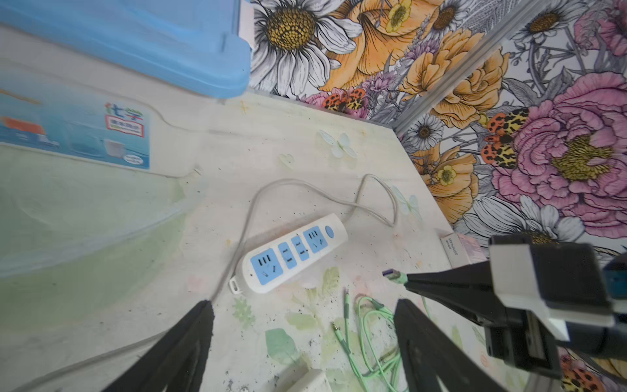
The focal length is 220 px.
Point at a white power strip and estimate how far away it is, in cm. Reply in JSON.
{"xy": [279, 259], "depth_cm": 28.7}
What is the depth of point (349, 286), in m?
0.357
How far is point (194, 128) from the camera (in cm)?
22.5
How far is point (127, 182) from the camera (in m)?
0.262
